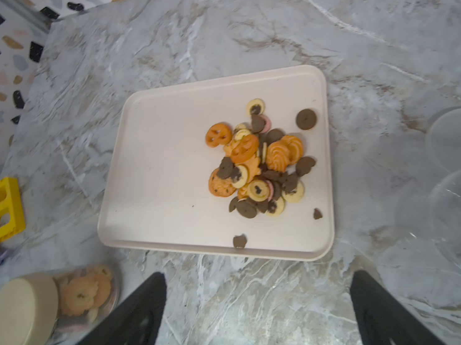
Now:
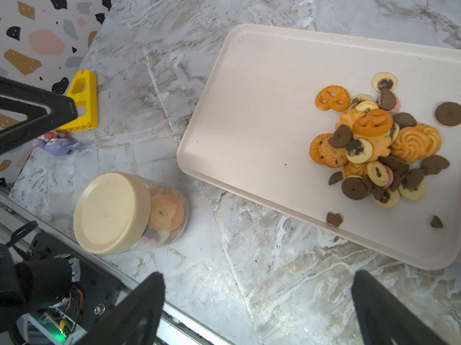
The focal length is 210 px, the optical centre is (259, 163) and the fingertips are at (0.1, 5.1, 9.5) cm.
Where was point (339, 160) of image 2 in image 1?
[229, 189]
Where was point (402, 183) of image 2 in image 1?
[284, 190]
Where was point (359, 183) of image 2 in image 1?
[246, 204]
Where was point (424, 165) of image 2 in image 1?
[298, 168]
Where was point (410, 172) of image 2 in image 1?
[286, 179]
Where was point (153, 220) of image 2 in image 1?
[69, 307]
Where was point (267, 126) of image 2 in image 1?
[172, 176]
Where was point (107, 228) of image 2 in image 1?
[15, 336]
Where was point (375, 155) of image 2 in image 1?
[250, 176]
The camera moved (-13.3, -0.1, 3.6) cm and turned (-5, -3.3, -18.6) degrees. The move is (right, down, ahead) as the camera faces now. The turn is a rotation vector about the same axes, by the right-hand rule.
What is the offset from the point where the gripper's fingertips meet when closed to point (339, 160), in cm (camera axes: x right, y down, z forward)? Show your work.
Match in image 1: (229, 189)
Lens distortion: small
Corrected for the turn = (229, 189) rotated by (5, 3.3, 18.6) degrees = (237, 162)
Disparity in x = 237 - 339 = -102 px
Pixels from centre = 237 - 259 = -22 px
Depth = (focal length · move right - pixels from centre · move ahead) / disparity = (210 · (-13.3) - (-22) · 3.6) / (-102) = (-2793 - (-79.2)) / (-102) = -2713.8 / (-102) = 26.6 cm
Right of the camera = (x - centre x) · depth / focal length = (339 - 259) · 26.6 / 210 = 10.1 cm
Down from the camera = (y - centre y) · depth / focal length = (160 - 163) · 26.6 / 210 = -0.4 cm
Offset = (right, down, depth) - fingertips = (10.1, -0.4, 26.6) - (0.1, 5.1, 9.5) = (10.0, -5.5, 17.1) cm
Between the fingers? no
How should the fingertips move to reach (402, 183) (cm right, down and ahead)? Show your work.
Match in image 1: (284, 190)
Lens distortion: small
Corrected for the turn = (284, 190) rotated by (5, 3.3, 18.6) degrees = (289, 180)
Disparity in x = 289 - 402 = -113 px
Pixels from centre = 289 - 259 = 30 px
Depth = (focal length · move right - pixels from centre · move ahead) / disparity = (210 · (-13.3) - 30 · 3.6) / (-113) = (-2793 - 108) / (-113) = -2901 / (-113) = 25.7 cm
Right of the camera ≈ 17.7 cm
Down from the camera ≈ 2.3 cm
Offset = (right, down, depth) - fingertips = (17.7, 2.3, 25.7) - (0.1, 5.1, 9.5) = (17.6, -2.8, 16.2) cm
Between the fingers? no
